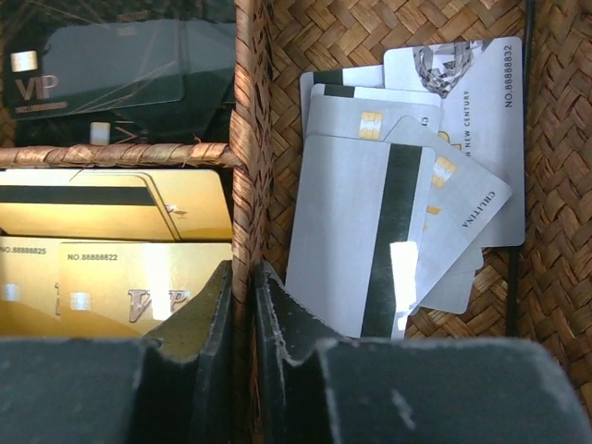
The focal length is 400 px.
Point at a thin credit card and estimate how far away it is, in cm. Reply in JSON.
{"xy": [363, 176], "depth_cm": 17.8}
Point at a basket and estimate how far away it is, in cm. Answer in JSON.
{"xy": [581, 268], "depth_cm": 12.8}
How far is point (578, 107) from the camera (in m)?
0.133
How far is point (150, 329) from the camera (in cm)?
8.4
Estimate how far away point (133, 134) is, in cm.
17.7
